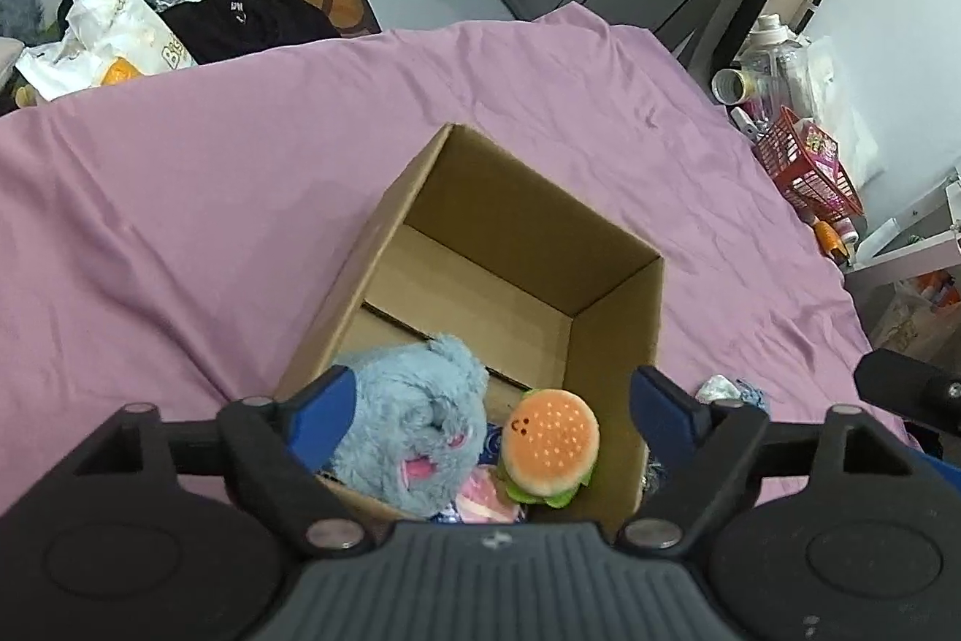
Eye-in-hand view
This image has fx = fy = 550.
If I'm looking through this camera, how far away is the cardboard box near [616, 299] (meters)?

0.33 m

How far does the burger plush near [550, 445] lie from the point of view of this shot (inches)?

10 in

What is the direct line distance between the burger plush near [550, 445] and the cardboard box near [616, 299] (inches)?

5 in

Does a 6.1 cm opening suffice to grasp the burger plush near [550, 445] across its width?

yes

